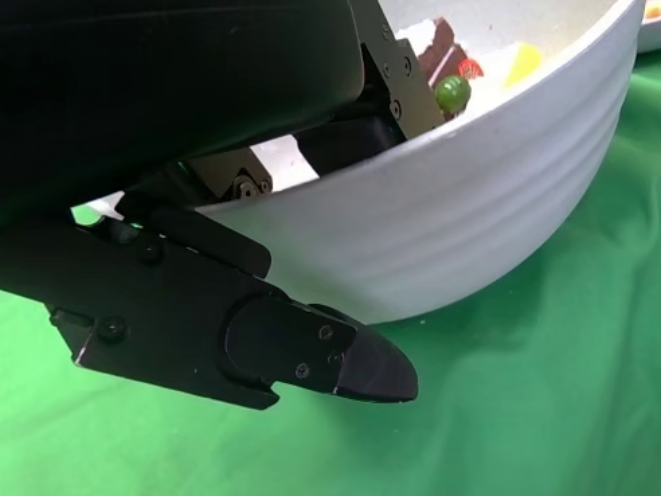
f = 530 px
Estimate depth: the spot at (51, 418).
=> 250 mm
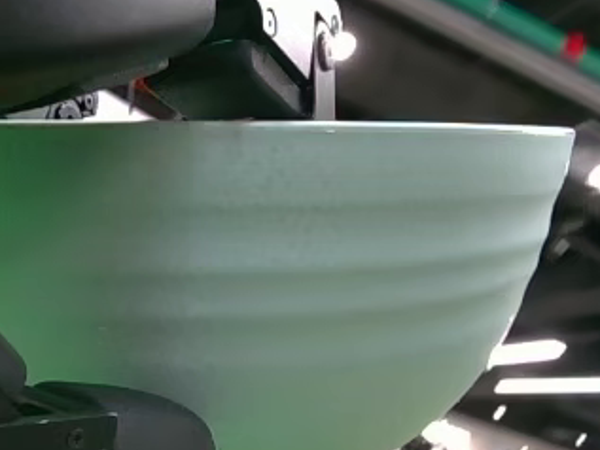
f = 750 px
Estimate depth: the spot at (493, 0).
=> 3476 mm
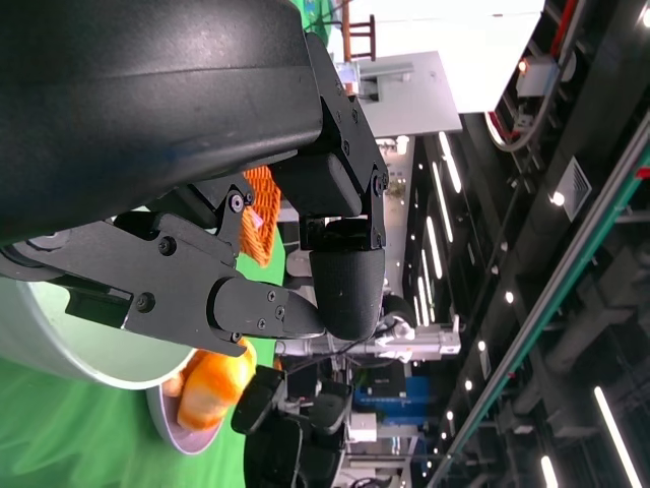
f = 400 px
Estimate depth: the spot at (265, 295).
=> 121 mm
